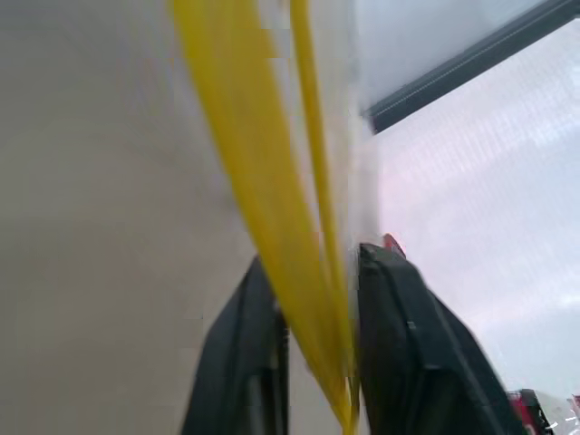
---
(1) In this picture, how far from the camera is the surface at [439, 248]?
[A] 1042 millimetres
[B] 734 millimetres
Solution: [B] 734 millimetres
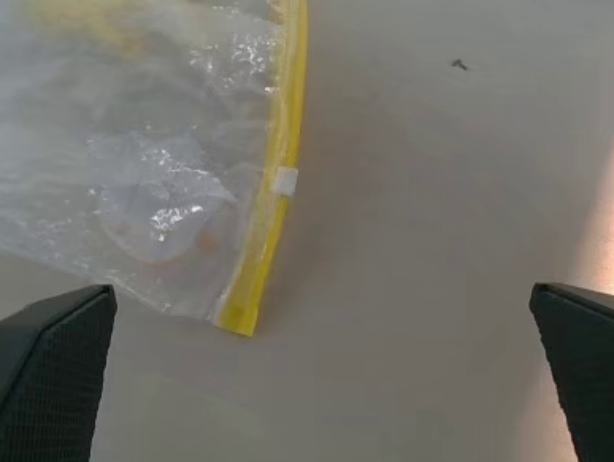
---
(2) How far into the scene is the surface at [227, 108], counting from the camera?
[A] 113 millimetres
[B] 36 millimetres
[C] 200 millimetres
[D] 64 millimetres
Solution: [C] 200 millimetres
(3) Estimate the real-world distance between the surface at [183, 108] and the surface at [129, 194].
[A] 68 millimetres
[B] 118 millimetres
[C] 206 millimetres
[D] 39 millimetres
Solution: [D] 39 millimetres
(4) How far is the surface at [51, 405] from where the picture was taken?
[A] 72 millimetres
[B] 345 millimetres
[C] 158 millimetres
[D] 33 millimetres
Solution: [A] 72 millimetres
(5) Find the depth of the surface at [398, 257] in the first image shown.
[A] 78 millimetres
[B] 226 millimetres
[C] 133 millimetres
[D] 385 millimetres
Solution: [A] 78 millimetres
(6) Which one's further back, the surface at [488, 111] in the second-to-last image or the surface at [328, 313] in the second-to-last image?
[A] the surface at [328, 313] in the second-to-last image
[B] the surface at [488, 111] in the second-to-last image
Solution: [B] the surface at [488, 111] in the second-to-last image
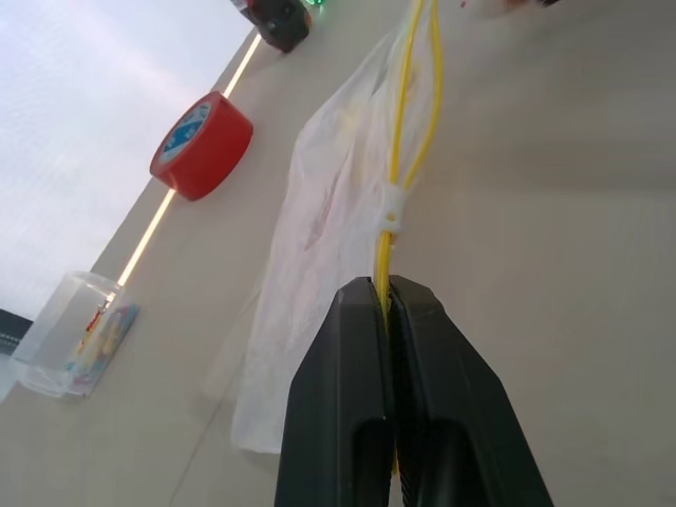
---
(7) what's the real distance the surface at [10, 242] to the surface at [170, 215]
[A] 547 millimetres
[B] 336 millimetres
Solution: [B] 336 millimetres
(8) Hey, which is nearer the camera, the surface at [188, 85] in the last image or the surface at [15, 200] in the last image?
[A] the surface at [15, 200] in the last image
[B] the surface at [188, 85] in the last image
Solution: [A] the surface at [15, 200] in the last image
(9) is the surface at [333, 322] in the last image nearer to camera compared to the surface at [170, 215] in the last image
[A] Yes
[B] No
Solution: [A] Yes
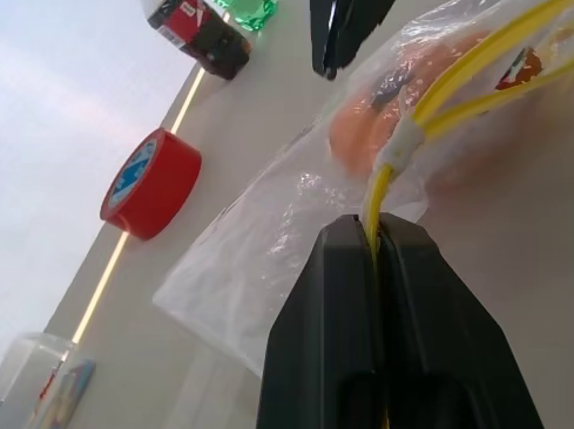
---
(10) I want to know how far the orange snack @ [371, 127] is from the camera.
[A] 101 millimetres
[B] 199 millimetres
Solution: [B] 199 millimetres
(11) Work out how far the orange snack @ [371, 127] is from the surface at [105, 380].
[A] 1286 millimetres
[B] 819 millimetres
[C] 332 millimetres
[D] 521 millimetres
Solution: [C] 332 millimetres
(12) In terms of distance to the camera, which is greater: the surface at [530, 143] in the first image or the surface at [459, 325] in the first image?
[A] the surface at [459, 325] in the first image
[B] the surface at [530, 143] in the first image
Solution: [B] the surface at [530, 143] in the first image
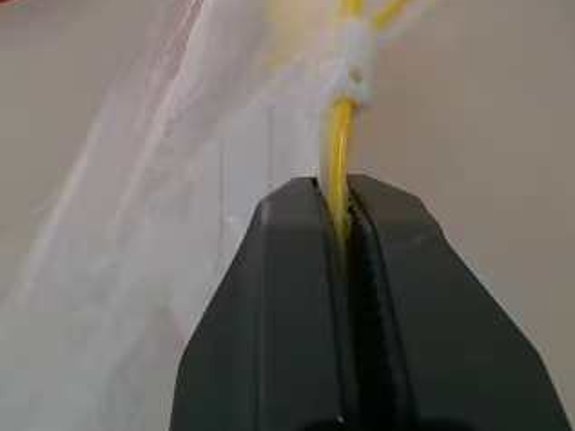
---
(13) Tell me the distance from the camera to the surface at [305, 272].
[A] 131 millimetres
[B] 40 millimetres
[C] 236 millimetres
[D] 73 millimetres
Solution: [D] 73 millimetres
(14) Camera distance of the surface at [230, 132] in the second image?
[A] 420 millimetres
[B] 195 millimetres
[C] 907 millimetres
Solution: [B] 195 millimetres
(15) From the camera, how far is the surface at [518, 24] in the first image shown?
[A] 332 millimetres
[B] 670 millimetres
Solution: [B] 670 millimetres
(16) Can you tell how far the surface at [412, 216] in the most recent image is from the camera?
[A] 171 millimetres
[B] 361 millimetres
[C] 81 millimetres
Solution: [C] 81 millimetres
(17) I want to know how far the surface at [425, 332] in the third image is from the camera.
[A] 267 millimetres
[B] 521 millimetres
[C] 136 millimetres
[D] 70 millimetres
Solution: [D] 70 millimetres
